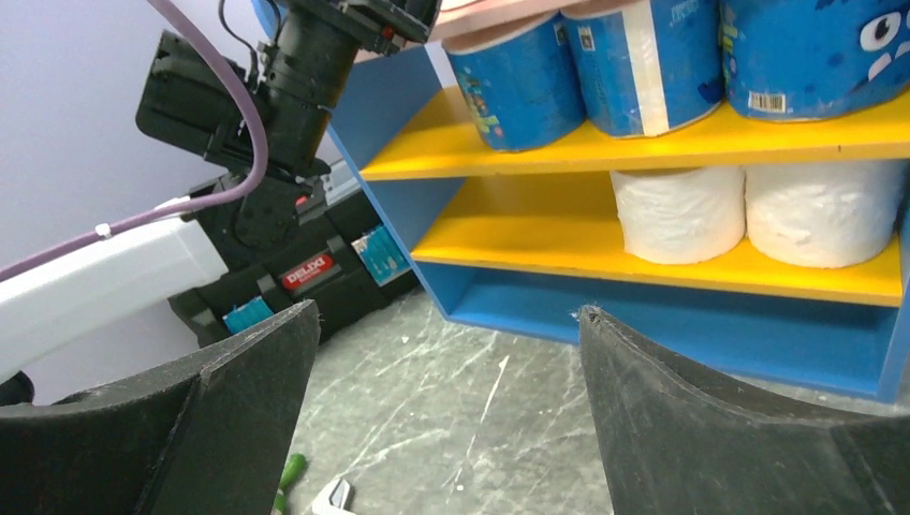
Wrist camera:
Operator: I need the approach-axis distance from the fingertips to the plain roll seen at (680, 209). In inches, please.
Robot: 7.9
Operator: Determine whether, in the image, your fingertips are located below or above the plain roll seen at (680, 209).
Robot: below
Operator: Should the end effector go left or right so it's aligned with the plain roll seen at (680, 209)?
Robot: right
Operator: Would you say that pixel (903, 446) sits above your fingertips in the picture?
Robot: no
